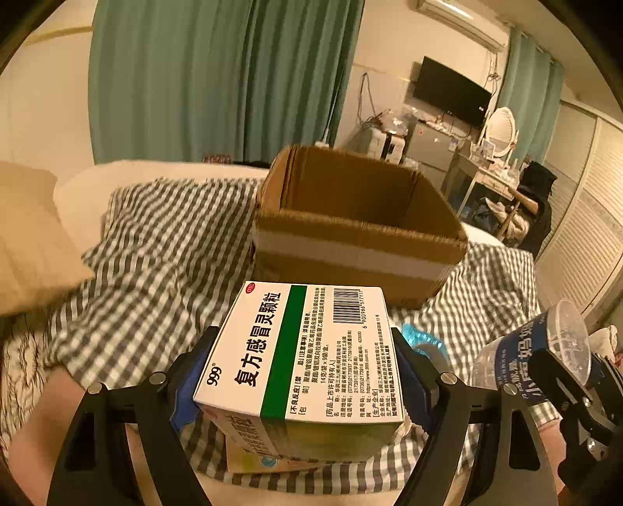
**Question:** In three-dimensional space, how far apart are the surface at <444, 154> and the surface at <335, 89>? Round it. Reply in plain English.
**Answer:** It comes to 41 in.

**Question:** In three-dimensional space, how far apart are the surface at <298, 249> and the surface at <358, 86>? Round it. Reply in plain English.
**Answer:** It comes to 79 in.

**Question:** In three-dimensional space, how far apart are the surface at <396, 311> and the surface at <378, 462>? Round it. Reply in plain English.
**Answer:** It comes to 9 in.

**Question:** The surface at <118, 357> or the surface at <358, 86>: which one is farther away from the camera? Reply in plain English.
**Answer:** The surface at <358, 86> sits farther back.

**Question:** Does the surface at <444, 154> or the surface at <378, 462> sit farther from the camera? Reply in plain English.
**Answer:** My answer is the surface at <444, 154>.

**Question:** Which one is more distant from the lens: the surface at <396, 311> or the surface at <298, 249>? Reply in plain English.
**Answer:** The surface at <396, 311> sits farther back.

**Question:** Compute the depth of the surface at <335, 89> in camera coordinates. Round it. Reply in plain English.
**Answer:** I'd say 64 in.

